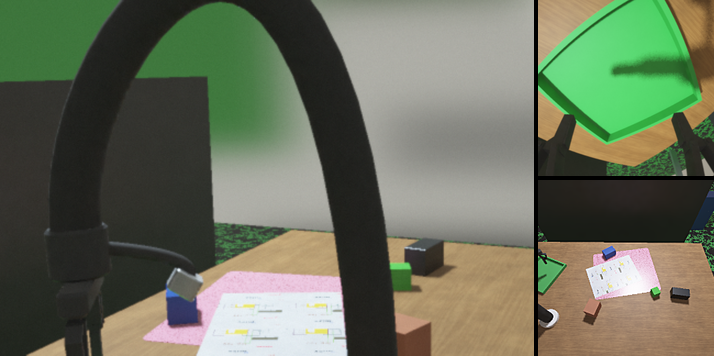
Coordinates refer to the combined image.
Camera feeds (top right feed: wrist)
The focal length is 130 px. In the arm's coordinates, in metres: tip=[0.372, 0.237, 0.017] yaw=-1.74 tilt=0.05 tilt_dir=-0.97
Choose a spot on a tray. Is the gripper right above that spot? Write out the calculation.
Tray: at (621, 69)
Spot straight below the gripper: (620, 76)
Error right in the image ~ 0.000 m
Error up in the image ~ 0.012 m
Image right, in the arm's axes = (cos(yaw), sin(yaw)) = (cos(-1.74), sin(-1.74)) = (-0.168, -0.986)
Image up, in the arm's axes = (-sin(yaw), cos(yaw)) = (0.986, -0.168)
Move = error right * image right + error up * image up = 0.000 * (-0.168, -0.986) + 0.012 * (0.986, -0.168) = (0.012, -0.002) m
Target = tip + move = (0.372, 0.237) + (0.012, -0.002) = (0.384, 0.235) m
Length of the move = sqrt(0.012**2 + (-0.002)**2) = 0.012 m
Lined up (within 0.02 m)? 0.012 < 0.02, so yes
